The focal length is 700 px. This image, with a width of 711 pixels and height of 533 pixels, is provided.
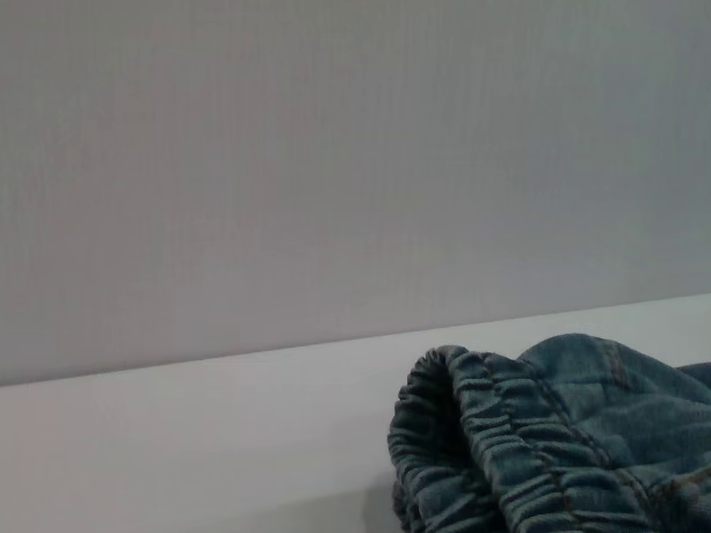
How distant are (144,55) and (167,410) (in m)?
0.202

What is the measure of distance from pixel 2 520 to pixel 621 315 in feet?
1.380

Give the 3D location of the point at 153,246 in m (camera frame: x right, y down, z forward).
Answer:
(-0.125, -0.013, 0.436)

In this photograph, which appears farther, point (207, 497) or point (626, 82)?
point (626, 82)

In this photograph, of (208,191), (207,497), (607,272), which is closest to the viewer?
(207,497)

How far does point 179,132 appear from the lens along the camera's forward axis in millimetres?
415

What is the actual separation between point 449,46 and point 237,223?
0.565ft

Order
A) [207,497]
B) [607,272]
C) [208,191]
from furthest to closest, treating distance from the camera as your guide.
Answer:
[607,272], [208,191], [207,497]

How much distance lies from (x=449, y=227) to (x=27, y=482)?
11.78 inches

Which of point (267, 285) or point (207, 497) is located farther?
point (267, 285)

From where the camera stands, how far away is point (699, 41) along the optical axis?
0.494m

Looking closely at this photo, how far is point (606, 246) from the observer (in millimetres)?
534

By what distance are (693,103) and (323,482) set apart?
0.376m

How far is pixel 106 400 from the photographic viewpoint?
0.416 meters

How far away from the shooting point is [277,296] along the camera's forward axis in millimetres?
473

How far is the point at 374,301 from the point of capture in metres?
0.495

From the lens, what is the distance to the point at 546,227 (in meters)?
0.514

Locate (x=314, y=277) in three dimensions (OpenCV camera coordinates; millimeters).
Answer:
(-27, 7, 475)

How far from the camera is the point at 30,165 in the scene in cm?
39.6

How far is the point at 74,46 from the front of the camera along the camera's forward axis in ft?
1.252

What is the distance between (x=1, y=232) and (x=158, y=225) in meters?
0.086

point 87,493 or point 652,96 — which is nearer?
point 87,493

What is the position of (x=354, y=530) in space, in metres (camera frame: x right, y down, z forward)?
(-0.001, 0.118, 0.317)
